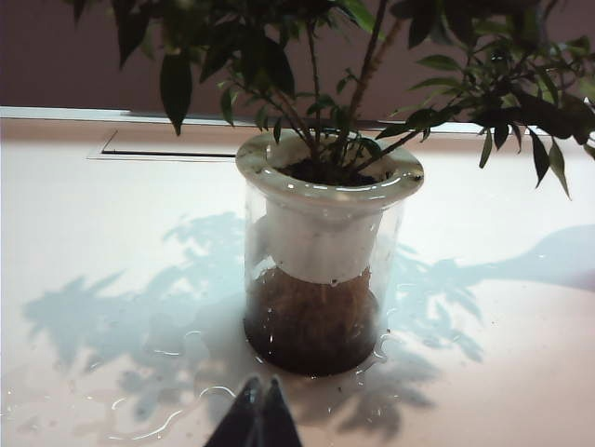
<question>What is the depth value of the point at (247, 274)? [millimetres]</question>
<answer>Somewhere near 293 mm.</answer>
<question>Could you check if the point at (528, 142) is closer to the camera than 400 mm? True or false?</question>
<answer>false</answer>
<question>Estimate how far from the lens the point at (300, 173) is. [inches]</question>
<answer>About 10.7 in.</answer>
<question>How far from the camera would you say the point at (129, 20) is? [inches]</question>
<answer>Roughly 6.6 in.</answer>
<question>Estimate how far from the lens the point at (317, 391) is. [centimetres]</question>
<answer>Its depth is about 27.5 cm.</answer>
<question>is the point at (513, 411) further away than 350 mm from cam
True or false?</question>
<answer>false</answer>
